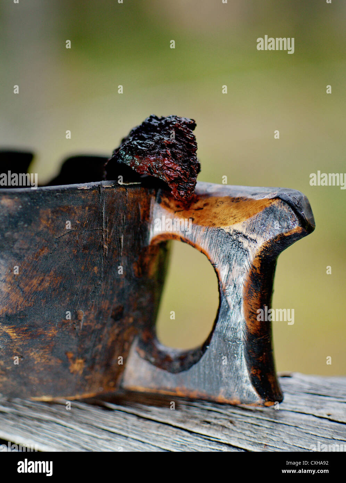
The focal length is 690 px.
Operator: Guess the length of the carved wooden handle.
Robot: 80 millimetres
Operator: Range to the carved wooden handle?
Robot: 251 millimetres
